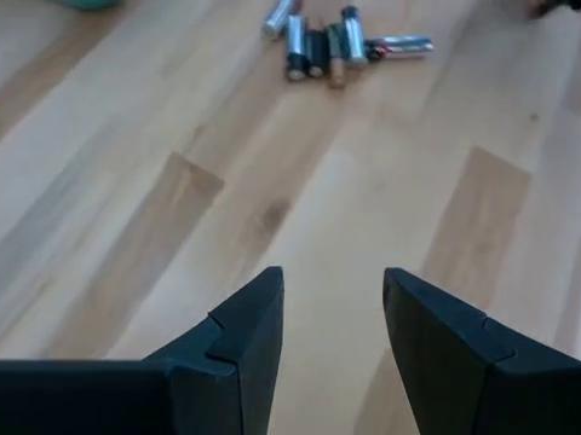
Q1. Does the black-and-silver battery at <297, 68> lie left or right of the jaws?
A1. Left.

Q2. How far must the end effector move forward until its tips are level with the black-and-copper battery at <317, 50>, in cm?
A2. 20.1 cm.

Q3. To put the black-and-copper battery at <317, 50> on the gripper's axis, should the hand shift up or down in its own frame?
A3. Up.

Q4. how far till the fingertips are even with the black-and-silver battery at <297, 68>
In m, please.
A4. 0.189 m.

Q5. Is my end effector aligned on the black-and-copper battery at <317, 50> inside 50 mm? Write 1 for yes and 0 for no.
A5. 0

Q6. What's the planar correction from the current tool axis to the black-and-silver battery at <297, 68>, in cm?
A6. 1.2 cm left, then 6.3 cm up.

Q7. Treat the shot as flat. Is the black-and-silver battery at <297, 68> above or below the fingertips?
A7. Above.

